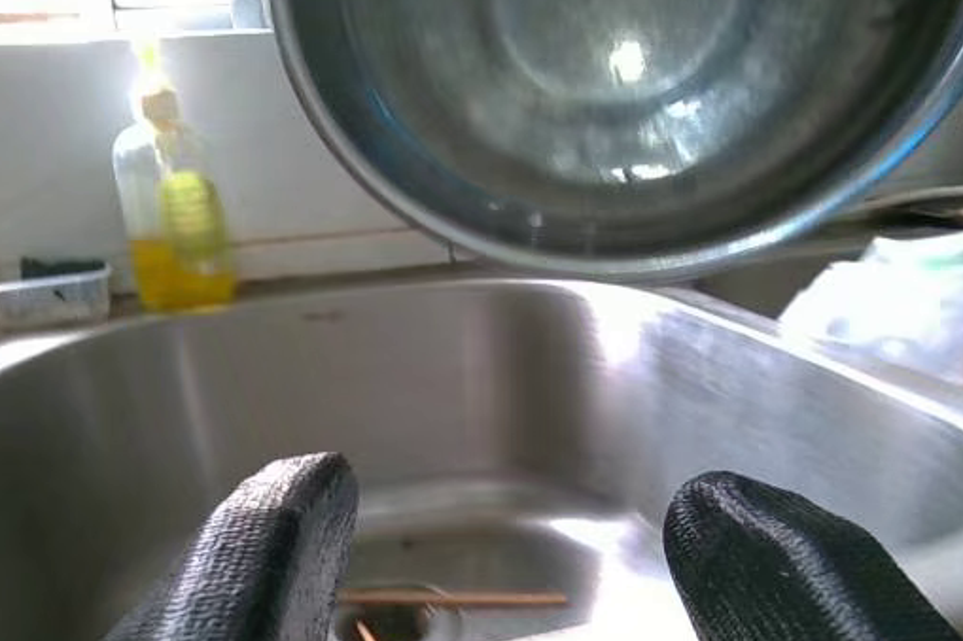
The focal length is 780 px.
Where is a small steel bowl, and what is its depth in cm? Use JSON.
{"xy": [655, 123], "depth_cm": 19.1}
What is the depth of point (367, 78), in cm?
18.7
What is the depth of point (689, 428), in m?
0.508
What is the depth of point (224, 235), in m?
0.557
